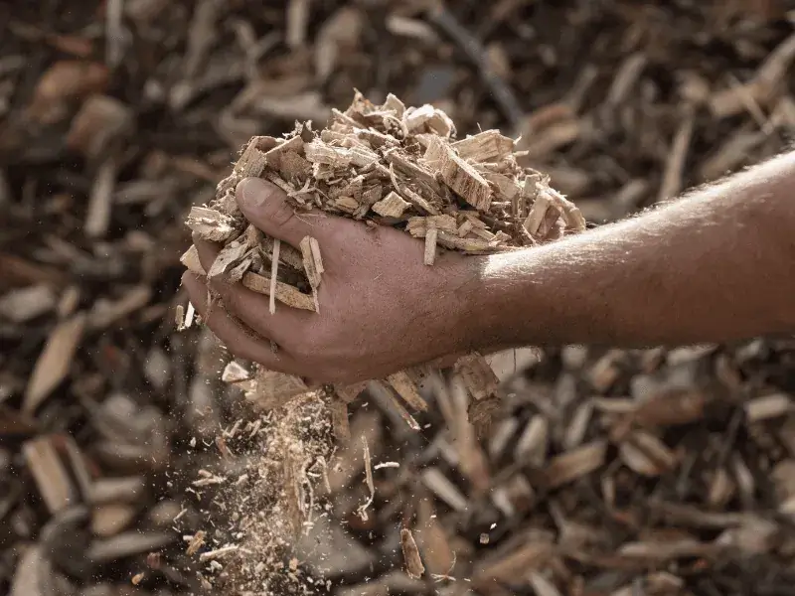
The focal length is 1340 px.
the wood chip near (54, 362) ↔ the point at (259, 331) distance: 44 cm
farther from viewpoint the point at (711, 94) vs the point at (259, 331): The point at (711, 94)
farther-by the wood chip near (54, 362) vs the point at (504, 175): 33 cm
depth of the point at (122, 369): 108 cm
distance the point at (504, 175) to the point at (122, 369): 46 cm
